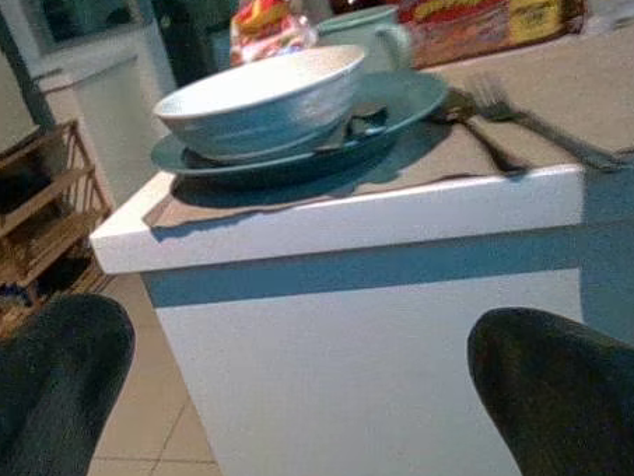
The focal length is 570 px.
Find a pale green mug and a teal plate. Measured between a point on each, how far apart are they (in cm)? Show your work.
Pale green mug: pixel (370, 34), depth ≈ 52.4 cm
Teal plate: pixel (409, 97), depth ≈ 45.4 cm
Gap in the image plane ≈ 8.2 cm
Depth gap = 52.4 - 45.4 = 7.0 cm
Straight-line distance = sqrt(gap in the image plane^2 + depth gap^2) = sqrt(8.2^2 + 7.0^2) = 10.8 cm
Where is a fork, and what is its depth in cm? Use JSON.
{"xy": [532, 123], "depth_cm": 38.8}
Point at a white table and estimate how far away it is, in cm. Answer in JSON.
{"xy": [364, 213], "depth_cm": 35.9}
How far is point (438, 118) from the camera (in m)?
0.429
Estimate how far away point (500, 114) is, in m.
0.417
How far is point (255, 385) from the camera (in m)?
0.484
